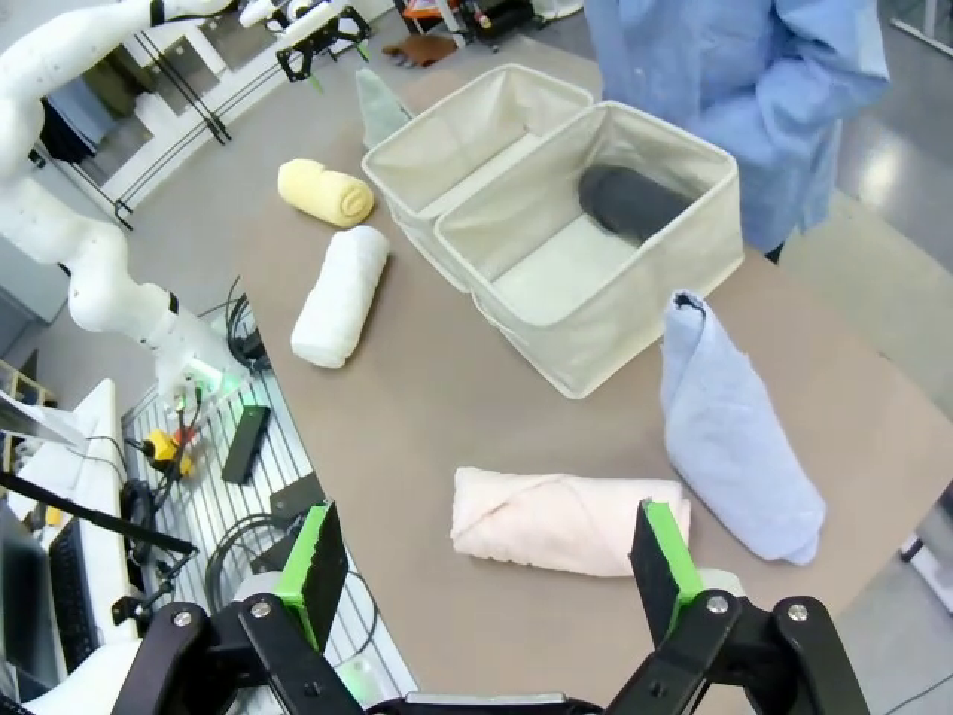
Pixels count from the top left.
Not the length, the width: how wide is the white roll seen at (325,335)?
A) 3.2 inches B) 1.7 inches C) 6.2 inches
A) 3.2 inches
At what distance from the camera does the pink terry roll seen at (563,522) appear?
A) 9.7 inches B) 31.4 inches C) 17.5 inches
C) 17.5 inches
